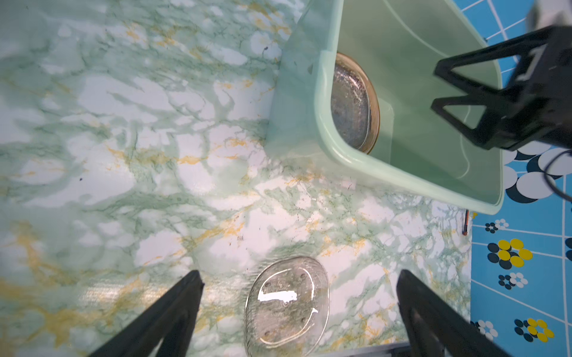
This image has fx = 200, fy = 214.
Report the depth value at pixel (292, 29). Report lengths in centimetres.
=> 37.4 centimetres.
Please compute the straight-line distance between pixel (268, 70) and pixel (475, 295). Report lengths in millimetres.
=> 885 millimetres.
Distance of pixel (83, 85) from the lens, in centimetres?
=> 22.7 centimetres.
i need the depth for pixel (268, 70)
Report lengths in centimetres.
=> 34.2 centimetres.
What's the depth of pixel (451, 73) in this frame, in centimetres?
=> 21.0 centimetres.
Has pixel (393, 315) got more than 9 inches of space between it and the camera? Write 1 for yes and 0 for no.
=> 1
